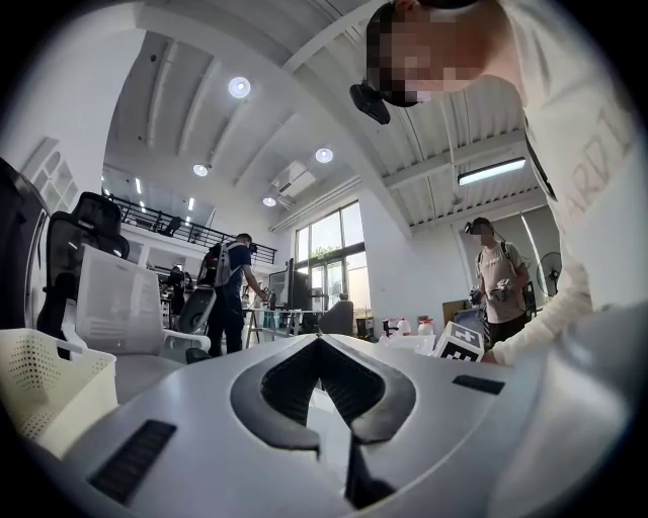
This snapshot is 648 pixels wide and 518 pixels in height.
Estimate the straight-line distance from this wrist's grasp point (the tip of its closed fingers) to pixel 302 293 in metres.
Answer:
1.78

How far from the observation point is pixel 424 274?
3269 mm

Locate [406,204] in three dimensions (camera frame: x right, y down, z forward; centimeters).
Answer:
(174.8, -109.5, 278.4)

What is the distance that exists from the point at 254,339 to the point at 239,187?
6242 millimetres

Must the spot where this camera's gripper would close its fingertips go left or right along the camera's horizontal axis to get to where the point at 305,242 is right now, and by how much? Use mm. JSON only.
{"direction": "left", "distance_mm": 699}

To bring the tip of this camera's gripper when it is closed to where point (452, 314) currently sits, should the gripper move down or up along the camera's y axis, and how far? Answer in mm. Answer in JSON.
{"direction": "down", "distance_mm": 1175}

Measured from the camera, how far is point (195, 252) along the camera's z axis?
449.5 centimetres

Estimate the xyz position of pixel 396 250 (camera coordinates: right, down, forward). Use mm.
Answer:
(2030, -212, 3853)

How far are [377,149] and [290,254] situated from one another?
213.84 inches

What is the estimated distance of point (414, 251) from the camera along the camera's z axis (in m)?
3.53

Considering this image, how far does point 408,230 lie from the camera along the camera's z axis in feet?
10.70

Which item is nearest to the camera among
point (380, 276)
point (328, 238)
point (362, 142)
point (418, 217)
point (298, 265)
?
point (362, 142)

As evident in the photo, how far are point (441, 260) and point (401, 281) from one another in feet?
3.68

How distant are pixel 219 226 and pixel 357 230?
5397 millimetres

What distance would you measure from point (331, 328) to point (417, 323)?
3099 mm

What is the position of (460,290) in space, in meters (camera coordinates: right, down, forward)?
(3.086, 0.726, 2.648)

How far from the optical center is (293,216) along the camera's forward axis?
6.35 metres

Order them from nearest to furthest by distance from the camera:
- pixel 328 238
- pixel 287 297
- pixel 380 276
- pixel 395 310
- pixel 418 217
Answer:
pixel 287 297, pixel 418 217, pixel 395 310, pixel 380 276, pixel 328 238

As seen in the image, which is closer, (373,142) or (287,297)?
(287,297)

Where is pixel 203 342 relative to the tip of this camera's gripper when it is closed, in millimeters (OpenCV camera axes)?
(-585, 360, 469)

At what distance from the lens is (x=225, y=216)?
18.548 feet

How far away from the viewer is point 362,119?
4.353ft

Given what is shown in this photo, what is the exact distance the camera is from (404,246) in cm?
372.0

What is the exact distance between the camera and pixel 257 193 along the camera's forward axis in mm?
6508

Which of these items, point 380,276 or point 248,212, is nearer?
point 380,276

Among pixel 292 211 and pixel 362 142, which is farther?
pixel 292 211

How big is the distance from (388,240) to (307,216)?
12.029 feet
